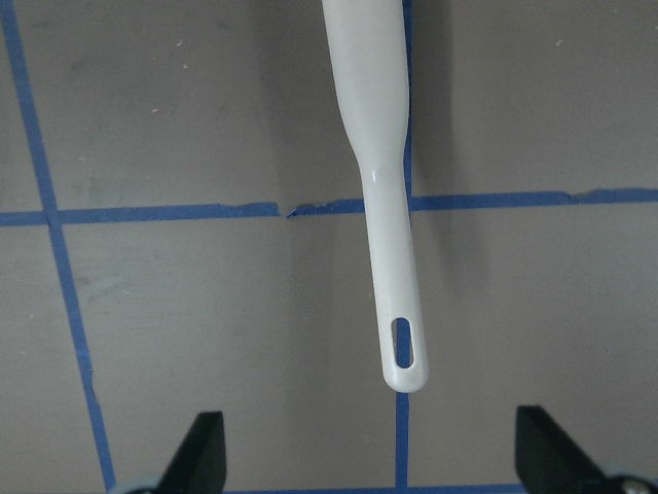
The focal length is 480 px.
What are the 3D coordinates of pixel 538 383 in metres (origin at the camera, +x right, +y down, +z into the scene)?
(0.154, 0.100, 0.353)

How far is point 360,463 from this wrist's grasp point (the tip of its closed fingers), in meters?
0.246

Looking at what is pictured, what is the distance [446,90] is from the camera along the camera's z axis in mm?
291

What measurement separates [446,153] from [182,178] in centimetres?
17.2

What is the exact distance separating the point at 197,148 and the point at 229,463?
248 mm

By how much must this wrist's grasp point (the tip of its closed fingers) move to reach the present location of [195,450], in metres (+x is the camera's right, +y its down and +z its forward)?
(-0.046, -0.007, -0.039)

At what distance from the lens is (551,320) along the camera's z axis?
0.338m

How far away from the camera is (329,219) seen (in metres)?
0.319

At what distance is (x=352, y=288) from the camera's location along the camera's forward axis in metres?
0.334

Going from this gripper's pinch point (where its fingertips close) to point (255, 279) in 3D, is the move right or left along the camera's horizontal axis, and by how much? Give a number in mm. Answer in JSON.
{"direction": "left", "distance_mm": 64}

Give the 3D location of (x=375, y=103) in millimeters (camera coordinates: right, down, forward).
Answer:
(23, -74, 244)

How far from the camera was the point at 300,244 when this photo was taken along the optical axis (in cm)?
32.5

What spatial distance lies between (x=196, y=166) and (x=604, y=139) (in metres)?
0.260

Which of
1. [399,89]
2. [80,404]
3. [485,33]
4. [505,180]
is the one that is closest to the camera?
[399,89]

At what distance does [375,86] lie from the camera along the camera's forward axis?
0.242m

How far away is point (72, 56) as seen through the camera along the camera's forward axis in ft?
0.954

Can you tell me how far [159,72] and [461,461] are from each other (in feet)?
1.168

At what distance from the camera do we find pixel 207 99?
297mm

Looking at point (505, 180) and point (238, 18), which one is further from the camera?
point (505, 180)

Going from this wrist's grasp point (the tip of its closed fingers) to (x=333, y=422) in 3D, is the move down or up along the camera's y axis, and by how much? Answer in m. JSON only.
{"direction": "down", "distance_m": 0.076}

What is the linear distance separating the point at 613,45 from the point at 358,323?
23.7 cm

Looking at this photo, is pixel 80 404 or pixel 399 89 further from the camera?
pixel 80 404

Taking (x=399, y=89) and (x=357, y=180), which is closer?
(x=399, y=89)

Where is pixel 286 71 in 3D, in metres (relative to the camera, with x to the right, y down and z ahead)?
(-0.027, -0.108, 0.291)

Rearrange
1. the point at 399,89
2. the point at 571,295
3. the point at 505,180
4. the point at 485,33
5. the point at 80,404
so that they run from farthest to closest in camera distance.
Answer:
the point at 80,404
the point at 571,295
the point at 505,180
the point at 485,33
the point at 399,89

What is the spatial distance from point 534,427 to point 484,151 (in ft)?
0.679

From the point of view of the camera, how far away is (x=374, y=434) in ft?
1.216
